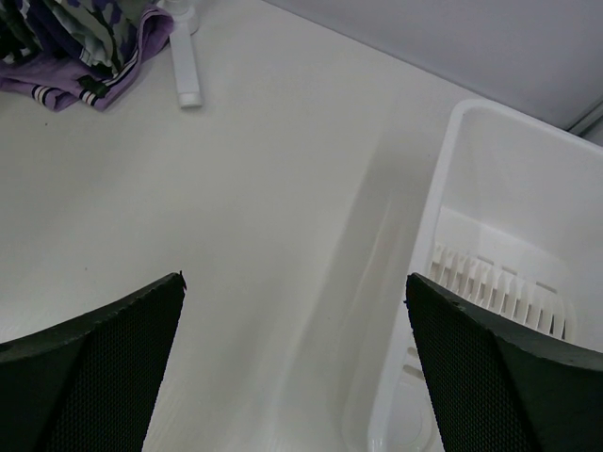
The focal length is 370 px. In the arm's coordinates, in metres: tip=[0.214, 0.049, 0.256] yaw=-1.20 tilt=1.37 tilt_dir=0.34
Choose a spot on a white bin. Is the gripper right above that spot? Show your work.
White bin: at (510, 235)
Spot straight below the gripper: (252, 366)
Gap right in the picture ≈ 0.310 m
Gap up in the picture ≈ 0.160 m
Picture right, in the arm's axes = (cos(yaw), sin(yaw)) = (cos(-1.20), sin(-1.20)) = (0.362, -0.932)
Picture up, in the arm's axes = (-sin(yaw), cos(yaw)) = (0.932, 0.362)
Move = gap right × picture right + gap up × picture up = 0.310 × (0.362, -0.932) + 0.160 × (0.932, 0.362) = (0.261, -0.231) m
New position = tip + move = (0.214, 0.049) + (0.261, -0.231) = (0.475, -0.182) m
Length of the move = √(0.261² + (-0.231)²) = 0.349 m
Lined up (within 0.02 m)? 0.349 ≥ 0.02, so no
